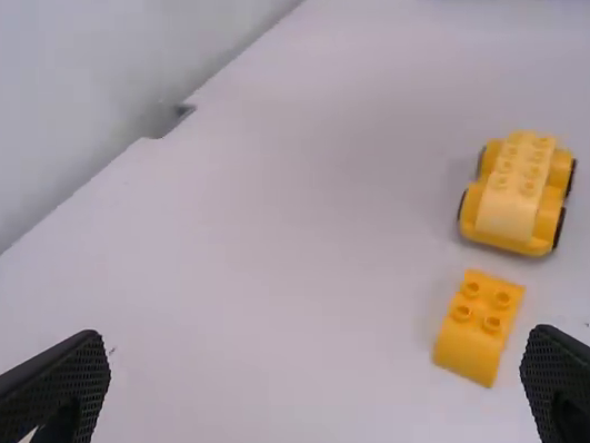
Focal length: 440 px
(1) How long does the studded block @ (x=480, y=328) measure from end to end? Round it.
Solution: 2 inches
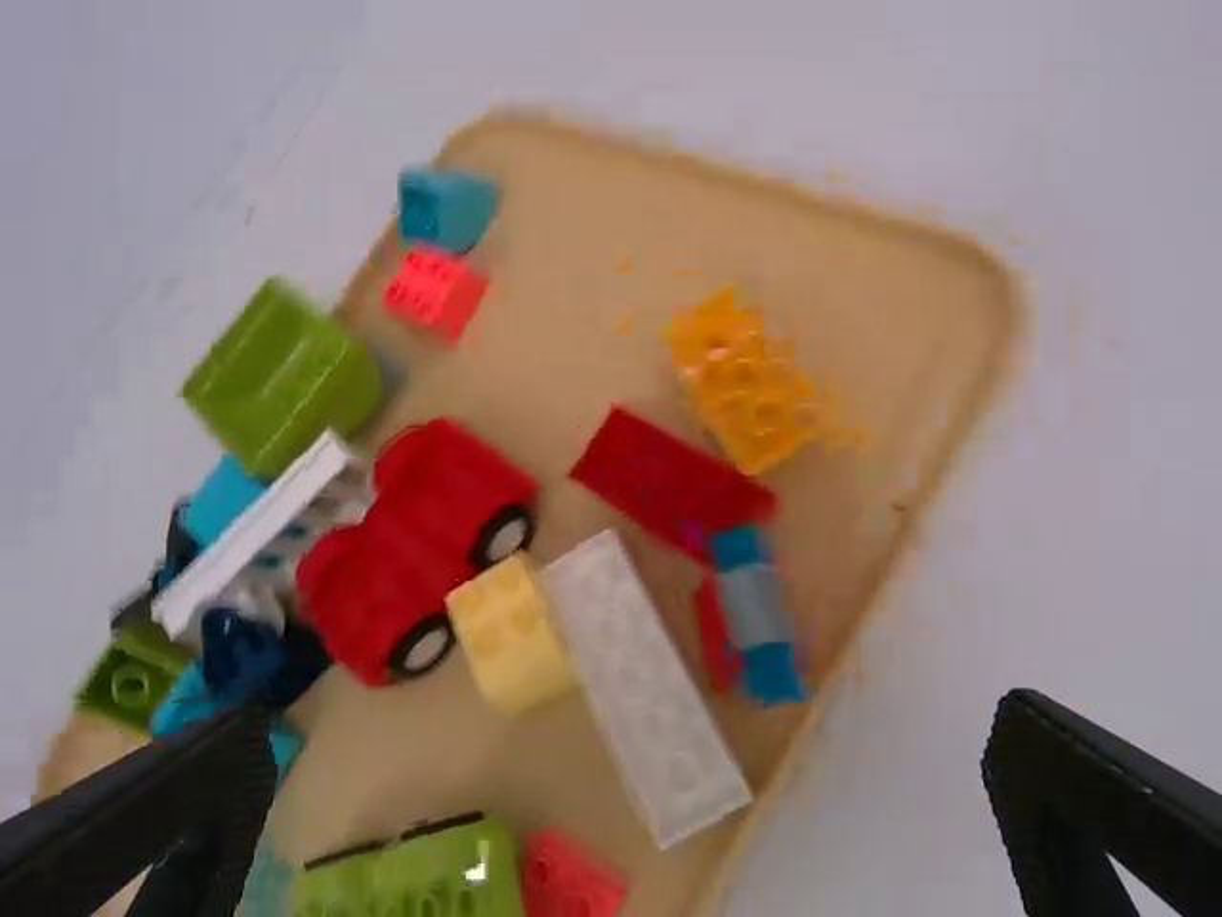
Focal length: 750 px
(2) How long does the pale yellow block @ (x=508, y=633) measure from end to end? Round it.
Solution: 2 inches
